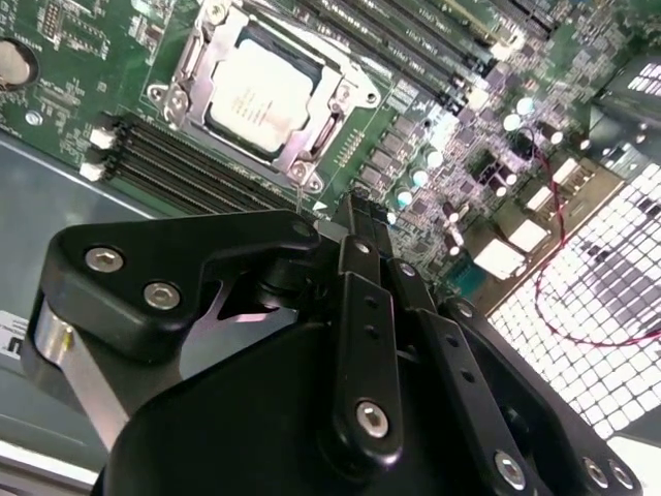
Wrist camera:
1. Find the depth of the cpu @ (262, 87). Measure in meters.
0.197
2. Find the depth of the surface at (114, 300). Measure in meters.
0.066
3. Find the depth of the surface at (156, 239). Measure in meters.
0.083
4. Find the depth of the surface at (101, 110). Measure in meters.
0.213
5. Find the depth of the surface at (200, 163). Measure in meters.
0.223
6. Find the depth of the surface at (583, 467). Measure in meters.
0.076
